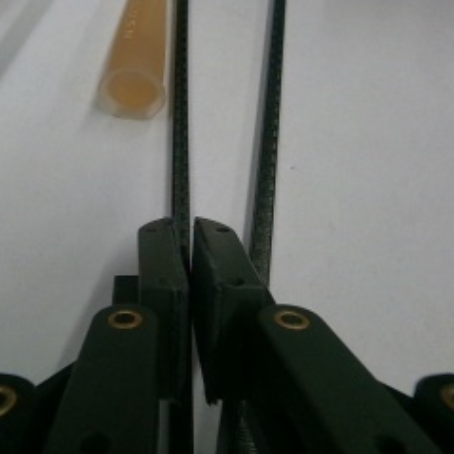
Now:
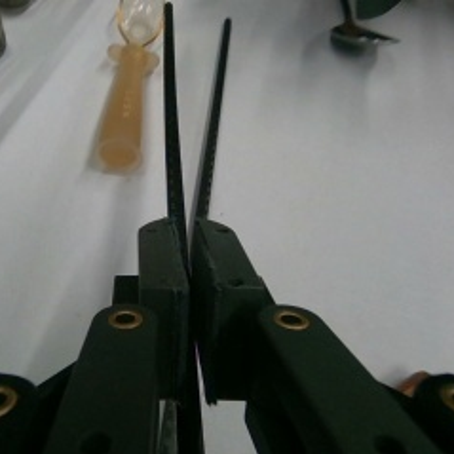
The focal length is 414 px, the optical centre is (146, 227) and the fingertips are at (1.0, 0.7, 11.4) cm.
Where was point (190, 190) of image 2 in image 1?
[248, 138]
